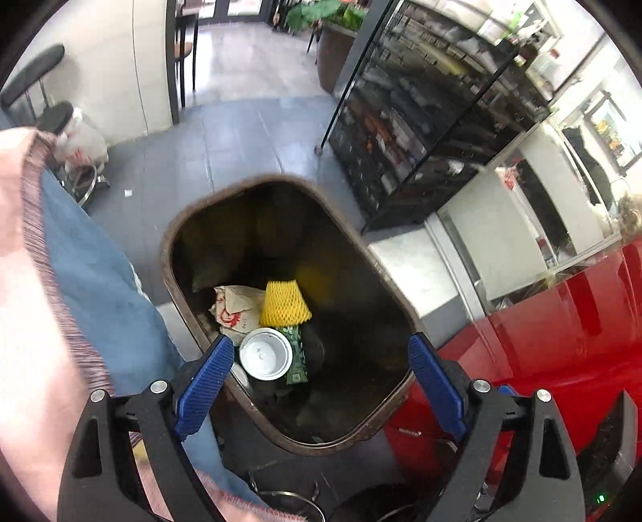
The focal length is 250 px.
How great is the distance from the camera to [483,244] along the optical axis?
0.89 meters

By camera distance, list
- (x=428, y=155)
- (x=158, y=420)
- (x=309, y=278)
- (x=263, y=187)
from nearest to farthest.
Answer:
(x=158, y=420) → (x=263, y=187) → (x=309, y=278) → (x=428, y=155)

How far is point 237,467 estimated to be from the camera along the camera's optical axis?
1.753 ft

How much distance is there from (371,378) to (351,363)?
91 mm

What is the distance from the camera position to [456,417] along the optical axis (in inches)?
2.37

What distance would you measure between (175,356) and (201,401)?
31.6cm

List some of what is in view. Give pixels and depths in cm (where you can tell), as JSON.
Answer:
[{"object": "stool", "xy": [60, 117]}, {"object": "yellow foam net", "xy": [283, 305]}, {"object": "crumpled paper wrapper", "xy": [237, 307], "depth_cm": 47.6}, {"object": "brown trash bin", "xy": [185, 225], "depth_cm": 23.0}, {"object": "black wire rack", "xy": [425, 121]}, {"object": "white lid", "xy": [266, 353], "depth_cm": 43.0}]

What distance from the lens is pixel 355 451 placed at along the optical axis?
643 millimetres

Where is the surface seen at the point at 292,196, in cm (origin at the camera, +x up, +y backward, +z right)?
(9.6, -30.9, -3.9)

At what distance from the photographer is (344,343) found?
0.44 m

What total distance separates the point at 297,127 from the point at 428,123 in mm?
772

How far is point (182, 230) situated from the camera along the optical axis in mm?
230

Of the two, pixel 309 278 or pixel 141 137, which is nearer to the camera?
pixel 309 278

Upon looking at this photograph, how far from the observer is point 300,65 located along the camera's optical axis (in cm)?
172.4

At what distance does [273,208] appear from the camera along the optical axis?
328mm

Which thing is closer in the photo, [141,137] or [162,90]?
[162,90]

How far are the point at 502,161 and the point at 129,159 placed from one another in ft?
5.16

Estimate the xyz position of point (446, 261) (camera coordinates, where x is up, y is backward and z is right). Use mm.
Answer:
(41, -1014, 561)
